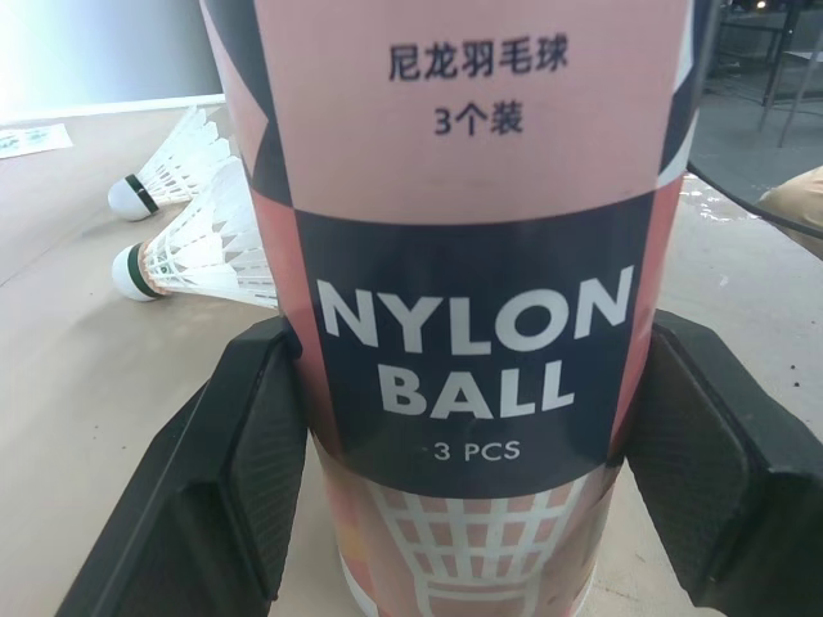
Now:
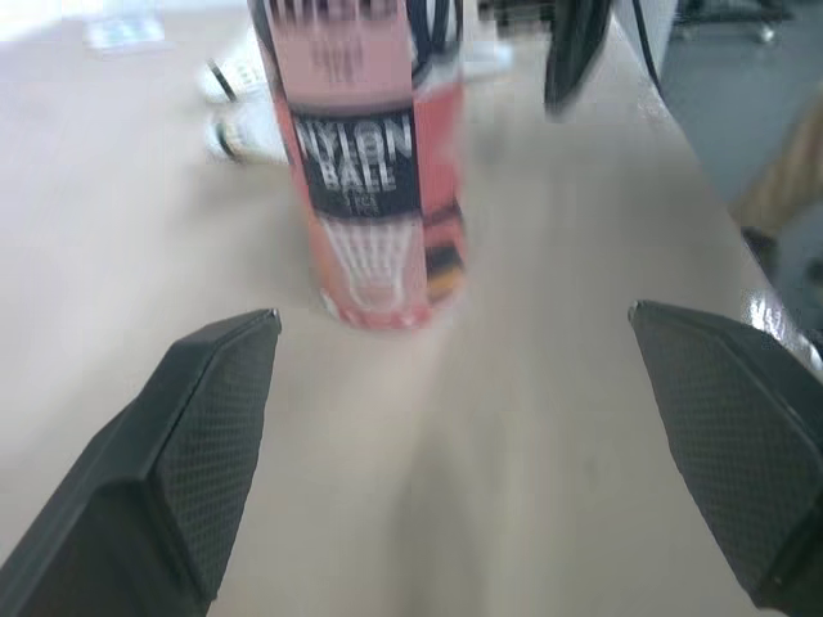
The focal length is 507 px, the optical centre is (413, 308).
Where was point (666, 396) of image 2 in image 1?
on the gripper
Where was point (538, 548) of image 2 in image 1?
out of view
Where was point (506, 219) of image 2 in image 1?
hidden
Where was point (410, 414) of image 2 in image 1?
out of view
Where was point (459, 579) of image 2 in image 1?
out of view
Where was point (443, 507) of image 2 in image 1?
out of view
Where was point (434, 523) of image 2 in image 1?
out of view
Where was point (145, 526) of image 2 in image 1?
on the gripper
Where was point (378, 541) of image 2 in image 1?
out of view
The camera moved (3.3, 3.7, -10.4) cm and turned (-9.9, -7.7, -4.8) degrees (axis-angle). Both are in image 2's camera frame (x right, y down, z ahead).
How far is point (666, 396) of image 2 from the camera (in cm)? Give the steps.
Match in image 1: it moves with the camera, so can't triangulate
Depth: about 8.5 cm
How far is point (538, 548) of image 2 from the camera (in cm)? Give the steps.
Match in image 1: out of view, so can't triangulate
Depth: about 14.4 cm
